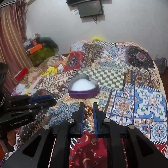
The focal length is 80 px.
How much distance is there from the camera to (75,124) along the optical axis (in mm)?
73

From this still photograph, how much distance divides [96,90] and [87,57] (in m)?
0.45

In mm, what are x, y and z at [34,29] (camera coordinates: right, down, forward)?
(-1262, -1382, 1390)

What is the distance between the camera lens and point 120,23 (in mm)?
932

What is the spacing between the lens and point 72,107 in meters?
0.23

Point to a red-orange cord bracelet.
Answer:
(89, 111)

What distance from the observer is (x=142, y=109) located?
17.7 cm

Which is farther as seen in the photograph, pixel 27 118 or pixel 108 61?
pixel 108 61

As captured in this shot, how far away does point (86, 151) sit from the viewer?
111 millimetres

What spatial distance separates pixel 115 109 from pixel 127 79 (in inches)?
5.65

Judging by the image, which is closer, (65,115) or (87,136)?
(87,136)

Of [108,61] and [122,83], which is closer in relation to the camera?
[122,83]

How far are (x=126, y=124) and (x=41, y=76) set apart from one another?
479 millimetres

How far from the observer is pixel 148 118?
15.0 cm

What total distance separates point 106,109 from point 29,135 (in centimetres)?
26.4

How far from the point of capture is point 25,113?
0.09 meters

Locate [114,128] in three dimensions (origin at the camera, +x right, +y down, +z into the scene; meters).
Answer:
(0.029, 0.043, 0.063)

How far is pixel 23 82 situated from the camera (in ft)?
2.60
